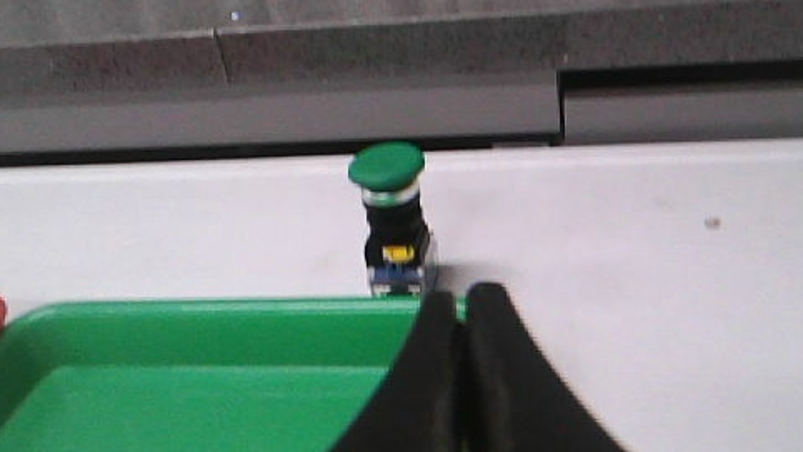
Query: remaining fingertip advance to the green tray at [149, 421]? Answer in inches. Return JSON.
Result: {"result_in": 8.0}
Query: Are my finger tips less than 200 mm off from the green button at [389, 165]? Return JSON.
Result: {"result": false}
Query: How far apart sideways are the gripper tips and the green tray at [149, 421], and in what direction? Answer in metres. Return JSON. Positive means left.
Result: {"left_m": 0.143}
